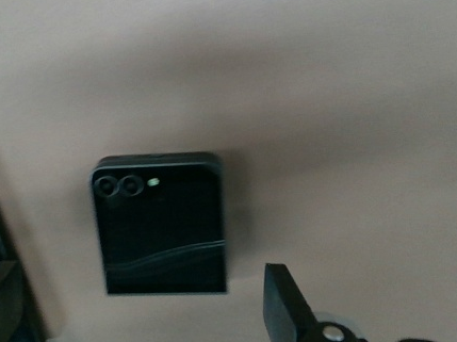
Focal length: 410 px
the black phone at (158, 201) lateral offset from jaws: 0.4 centimetres to the right.
Cam view up-or-down from the gripper axis for the black phone at (158, 201): Up.
